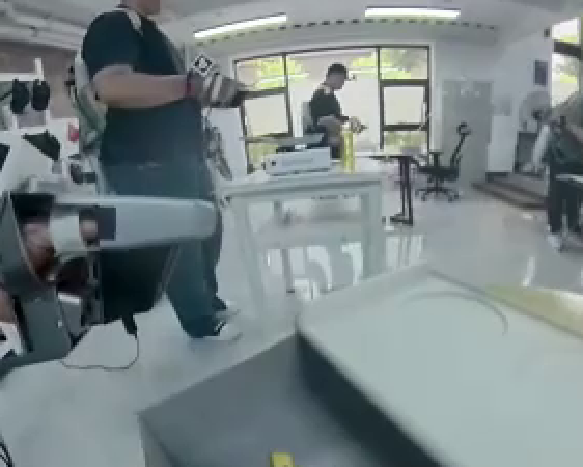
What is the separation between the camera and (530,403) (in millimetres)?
118

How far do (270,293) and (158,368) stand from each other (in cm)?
96.3

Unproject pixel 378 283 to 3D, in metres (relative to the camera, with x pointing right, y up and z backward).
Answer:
(0.074, -0.041, -0.255)

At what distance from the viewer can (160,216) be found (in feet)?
0.660

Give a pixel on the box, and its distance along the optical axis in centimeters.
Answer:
(214,405), 20.0 centimeters

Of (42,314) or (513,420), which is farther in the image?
(42,314)

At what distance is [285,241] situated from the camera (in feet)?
4.257

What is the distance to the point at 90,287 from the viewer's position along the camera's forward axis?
224 mm

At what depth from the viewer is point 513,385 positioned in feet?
0.438

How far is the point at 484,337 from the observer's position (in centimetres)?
17.9

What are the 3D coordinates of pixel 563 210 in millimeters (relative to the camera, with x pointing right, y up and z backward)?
(2656, 384, -2498)

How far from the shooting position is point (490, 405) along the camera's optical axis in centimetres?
12.4

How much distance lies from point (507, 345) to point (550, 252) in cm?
314.5

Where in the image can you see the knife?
(276, 463)

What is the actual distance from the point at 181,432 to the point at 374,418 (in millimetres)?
139

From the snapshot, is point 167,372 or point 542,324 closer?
point 542,324

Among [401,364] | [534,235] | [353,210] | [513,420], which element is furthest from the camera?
[534,235]

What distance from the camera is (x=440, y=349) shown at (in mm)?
176

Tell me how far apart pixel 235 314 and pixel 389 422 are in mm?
2053
